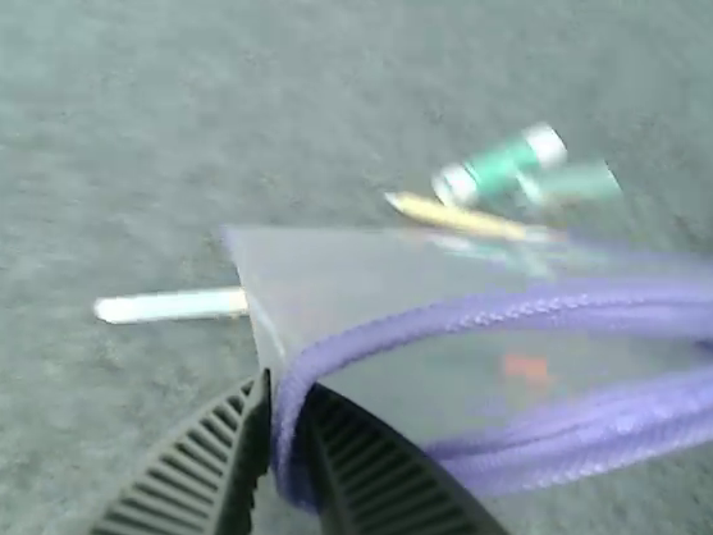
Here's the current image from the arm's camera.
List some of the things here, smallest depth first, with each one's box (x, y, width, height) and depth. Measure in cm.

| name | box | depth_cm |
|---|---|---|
| white stick | [93, 287, 155, 37] | 29.9 |
| yellow pencil | [385, 193, 174, 48] | 33.6 |
| green glue stick | [431, 124, 136, 82] | 34.9 |

